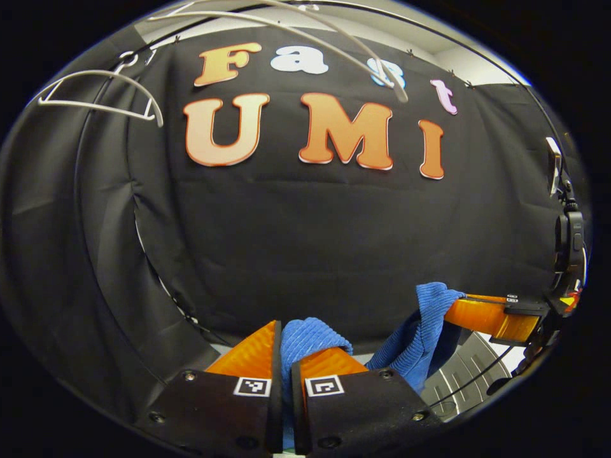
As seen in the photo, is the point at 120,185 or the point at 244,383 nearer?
the point at 244,383

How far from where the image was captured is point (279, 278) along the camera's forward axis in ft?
2.654

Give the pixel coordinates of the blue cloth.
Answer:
(414, 331)

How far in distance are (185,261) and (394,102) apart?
123.1 cm

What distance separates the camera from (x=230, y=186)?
0.685 metres

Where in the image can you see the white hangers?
(96,95)

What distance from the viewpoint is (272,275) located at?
801mm

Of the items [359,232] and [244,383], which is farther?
[359,232]

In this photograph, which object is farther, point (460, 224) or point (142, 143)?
point (460, 224)

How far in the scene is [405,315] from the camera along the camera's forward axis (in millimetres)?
950

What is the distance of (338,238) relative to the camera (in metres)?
0.781

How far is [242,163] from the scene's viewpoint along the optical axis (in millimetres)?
662

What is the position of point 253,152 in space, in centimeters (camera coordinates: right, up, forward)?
(-17.7, 30.8, 65.4)

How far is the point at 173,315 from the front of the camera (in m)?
0.743

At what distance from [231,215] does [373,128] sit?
2.199 ft

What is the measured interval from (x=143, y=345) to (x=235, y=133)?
3.470 feet

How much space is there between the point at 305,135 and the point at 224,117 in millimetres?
308

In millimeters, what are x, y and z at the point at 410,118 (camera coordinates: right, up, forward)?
(477, 550, 689)

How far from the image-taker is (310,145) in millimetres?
667
